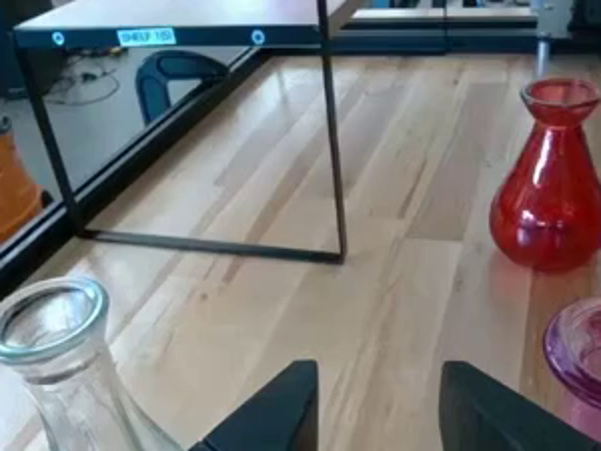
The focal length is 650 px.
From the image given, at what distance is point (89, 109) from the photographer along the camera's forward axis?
3280mm

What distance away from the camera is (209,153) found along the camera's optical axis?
0.580 metres

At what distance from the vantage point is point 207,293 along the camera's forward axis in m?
0.402

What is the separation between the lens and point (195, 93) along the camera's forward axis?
0.670 meters

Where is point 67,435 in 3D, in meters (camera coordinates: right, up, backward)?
(-0.068, -0.061, -0.187)

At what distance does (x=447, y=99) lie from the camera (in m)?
0.622

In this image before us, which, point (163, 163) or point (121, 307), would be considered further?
point (163, 163)

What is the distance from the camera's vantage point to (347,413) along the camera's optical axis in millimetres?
304

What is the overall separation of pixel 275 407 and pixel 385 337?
0.271 meters

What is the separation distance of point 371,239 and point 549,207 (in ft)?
0.389

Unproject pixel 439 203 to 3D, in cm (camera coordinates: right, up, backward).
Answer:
(9.9, 1.5, -46.0)

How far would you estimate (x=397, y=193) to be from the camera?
0.482 meters

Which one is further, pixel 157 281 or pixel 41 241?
pixel 41 241

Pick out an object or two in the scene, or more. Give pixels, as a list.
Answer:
- clear vase (55, 345)

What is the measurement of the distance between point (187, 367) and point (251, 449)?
28.6 cm

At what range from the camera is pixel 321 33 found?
1.123ft

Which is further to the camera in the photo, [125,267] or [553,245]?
[125,267]
